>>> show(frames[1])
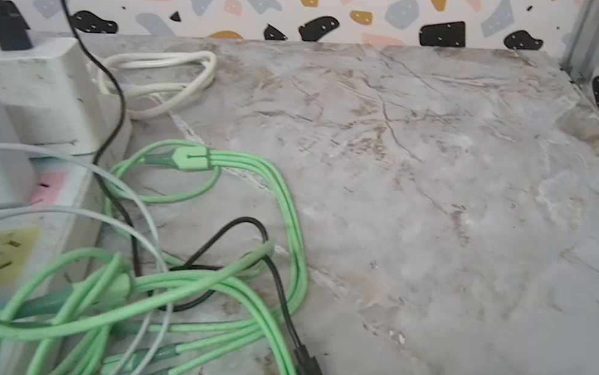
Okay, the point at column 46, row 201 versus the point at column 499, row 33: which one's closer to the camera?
the point at column 46, row 201
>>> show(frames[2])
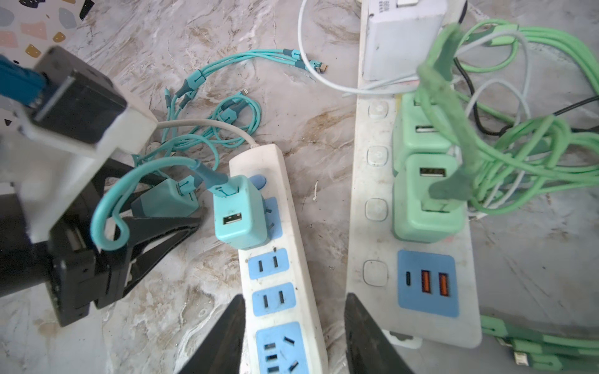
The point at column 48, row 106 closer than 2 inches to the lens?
no
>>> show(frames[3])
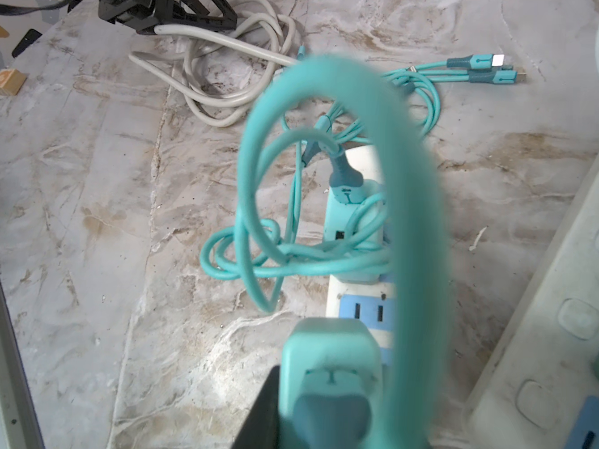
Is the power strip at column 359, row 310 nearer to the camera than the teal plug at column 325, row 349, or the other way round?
the teal plug
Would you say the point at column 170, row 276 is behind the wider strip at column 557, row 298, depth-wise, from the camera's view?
yes
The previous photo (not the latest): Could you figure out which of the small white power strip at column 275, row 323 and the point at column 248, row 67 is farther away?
the point at column 248, row 67
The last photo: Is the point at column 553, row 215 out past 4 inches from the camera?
yes
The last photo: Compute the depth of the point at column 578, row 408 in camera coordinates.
approx. 4.8 inches
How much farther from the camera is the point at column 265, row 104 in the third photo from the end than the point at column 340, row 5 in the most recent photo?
3.1 inches
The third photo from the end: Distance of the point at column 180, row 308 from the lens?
approx. 8.8 inches
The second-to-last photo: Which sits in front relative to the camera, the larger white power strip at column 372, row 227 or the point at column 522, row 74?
the larger white power strip at column 372, row 227
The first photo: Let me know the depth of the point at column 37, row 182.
approx. 9.8 inches
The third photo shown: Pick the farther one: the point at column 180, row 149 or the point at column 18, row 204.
the point at column 18, row 204
